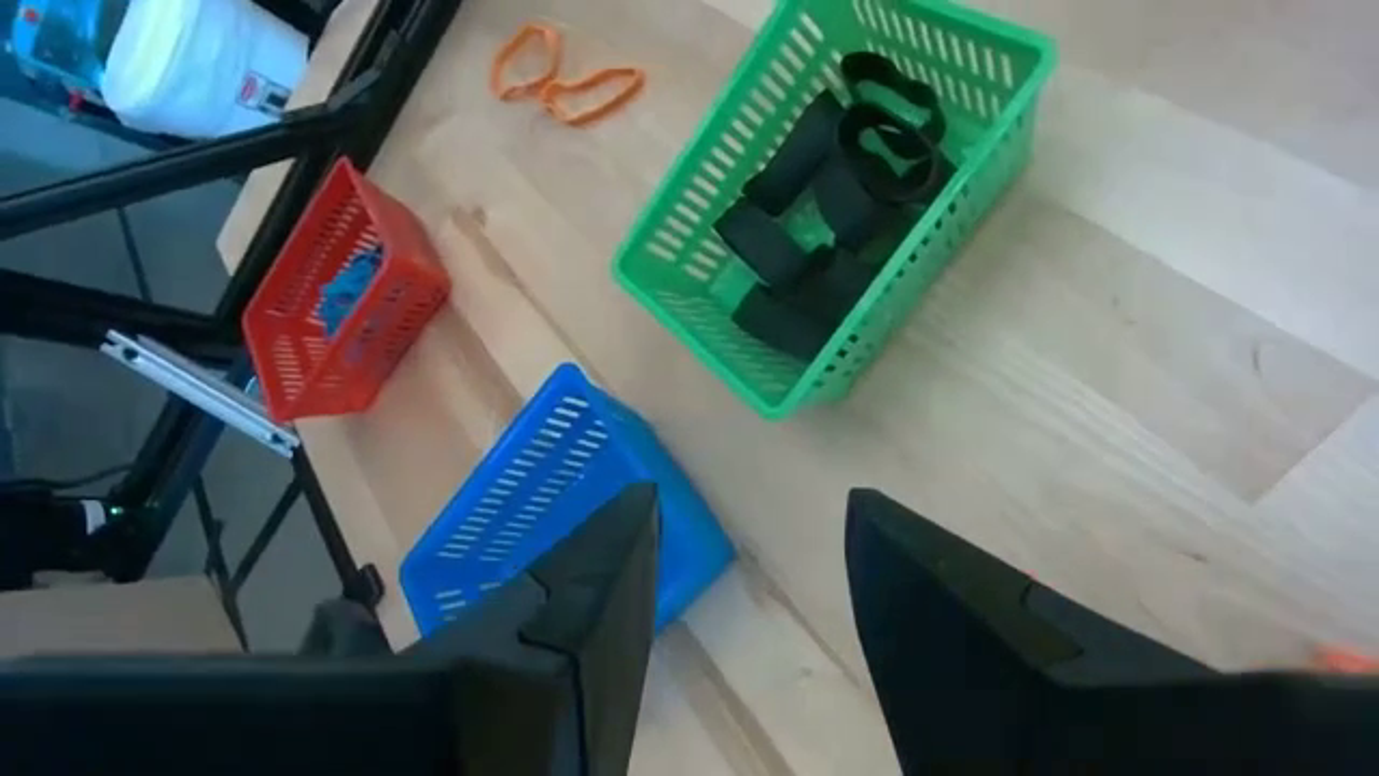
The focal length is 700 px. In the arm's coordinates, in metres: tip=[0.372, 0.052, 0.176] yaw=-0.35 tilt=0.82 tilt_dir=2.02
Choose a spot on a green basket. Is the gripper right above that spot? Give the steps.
Green basket: pixel (830, 195)
Going straight down, the gripper lands at: (1027, 516)
Error right in the picture ~ -0.052 m
Error up in the picture ~ 0.123 m
Picture right, in the arm's axes = (cos(yaw), sin(yaw)) = (cos(-0.35), sin(-0.35)) = (0.939, -0.343)
Picture up, in the arm's axes = (-sin(yaw), cos(yaw)) = (0.343, 0.939)
Move = error right * picture right + error up * picture up = -0.052 * (0.939, -0.343) + 0.123 * (0.343, 0.939) = (-0.007, 0.133) m
Goal = tip + move = (0.372, 0.052) + (-0.007, 0.133) = (0.365, 0.185) m
Distance to move = sqrt((-0.007)**2 + 0.133**2) = 0.133 m
Lined up (within 0.02 m)? 0.133 >= 0.02, so no
